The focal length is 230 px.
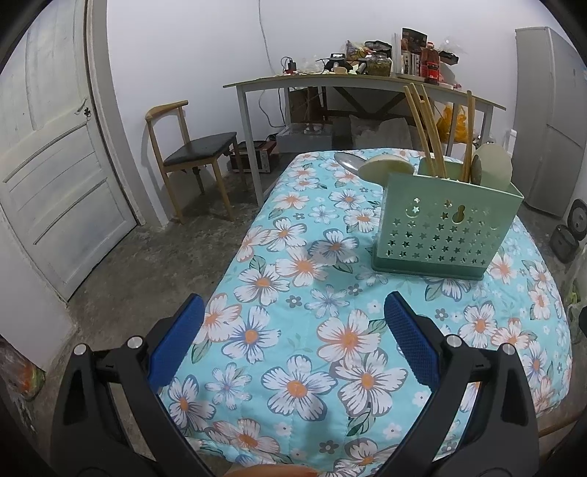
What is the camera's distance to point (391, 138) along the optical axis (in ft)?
4.03

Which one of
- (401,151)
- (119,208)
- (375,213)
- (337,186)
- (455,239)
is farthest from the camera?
(119,208)

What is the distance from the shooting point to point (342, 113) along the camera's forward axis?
1665 mm

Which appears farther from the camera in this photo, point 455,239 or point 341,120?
point 341,120

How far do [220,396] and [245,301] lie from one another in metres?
0.12

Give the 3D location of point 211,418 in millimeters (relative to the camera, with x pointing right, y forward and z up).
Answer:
(-84, 157, -186)

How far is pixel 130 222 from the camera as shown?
125.5cm

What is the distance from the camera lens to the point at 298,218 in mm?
376

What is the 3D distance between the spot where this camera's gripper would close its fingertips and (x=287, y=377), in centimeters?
12.1

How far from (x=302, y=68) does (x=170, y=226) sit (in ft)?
4.40

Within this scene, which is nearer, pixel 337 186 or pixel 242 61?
pixel 337 186

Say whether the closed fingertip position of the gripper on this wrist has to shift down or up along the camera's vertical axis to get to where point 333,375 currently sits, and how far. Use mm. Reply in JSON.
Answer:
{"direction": "down", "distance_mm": 105}

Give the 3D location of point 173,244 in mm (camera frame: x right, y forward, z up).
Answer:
(-678, 1131, -63)

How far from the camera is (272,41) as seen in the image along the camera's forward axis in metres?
1.65

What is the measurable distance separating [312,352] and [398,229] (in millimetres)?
167

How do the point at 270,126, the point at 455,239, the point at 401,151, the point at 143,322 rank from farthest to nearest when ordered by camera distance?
the point at 270,126
the point at 143,322
the point at 401,151
the point at 455,239

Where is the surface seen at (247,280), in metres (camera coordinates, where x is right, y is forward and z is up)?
(-0.063, 0.287, -0.063)

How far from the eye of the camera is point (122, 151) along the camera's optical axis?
950 millimetres

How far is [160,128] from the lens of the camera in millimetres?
1055

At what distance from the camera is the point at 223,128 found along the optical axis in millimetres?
1590

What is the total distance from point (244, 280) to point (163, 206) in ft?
4.08

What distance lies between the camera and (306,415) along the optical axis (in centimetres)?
15.5

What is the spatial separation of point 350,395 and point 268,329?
115 mm

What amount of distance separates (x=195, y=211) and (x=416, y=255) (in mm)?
1381

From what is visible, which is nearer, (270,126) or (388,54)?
(388,54)

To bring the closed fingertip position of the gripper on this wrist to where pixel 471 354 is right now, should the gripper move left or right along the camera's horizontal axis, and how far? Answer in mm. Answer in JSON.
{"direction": "right", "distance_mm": 62}

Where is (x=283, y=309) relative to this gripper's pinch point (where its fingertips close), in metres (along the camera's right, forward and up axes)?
(-0.014, 0.122, -0.054)
